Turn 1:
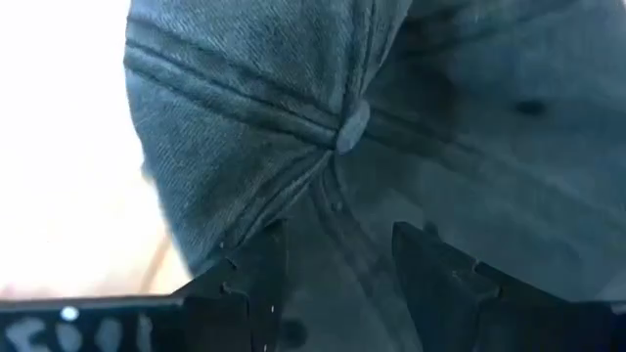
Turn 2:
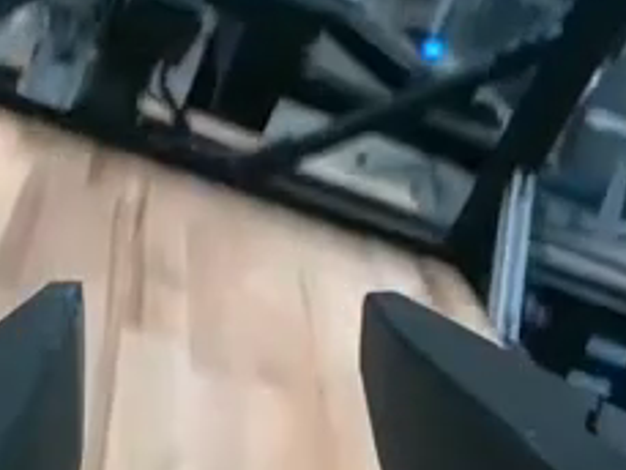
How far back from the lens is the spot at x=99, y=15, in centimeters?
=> 72.6 cm
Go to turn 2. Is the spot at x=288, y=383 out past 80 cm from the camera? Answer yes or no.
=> no
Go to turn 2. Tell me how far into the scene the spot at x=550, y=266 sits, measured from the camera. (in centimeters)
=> 87.3 cm
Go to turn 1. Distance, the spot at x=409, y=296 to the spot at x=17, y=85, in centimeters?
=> 19.2 cm
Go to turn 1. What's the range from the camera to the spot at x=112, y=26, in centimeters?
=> 15.2 cm
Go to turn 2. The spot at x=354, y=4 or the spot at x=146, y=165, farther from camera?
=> the spot at x=354, y=4
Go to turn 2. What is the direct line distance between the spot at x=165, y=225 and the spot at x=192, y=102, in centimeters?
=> 40.7 cm
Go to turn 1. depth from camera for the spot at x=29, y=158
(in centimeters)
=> 14.9 cm
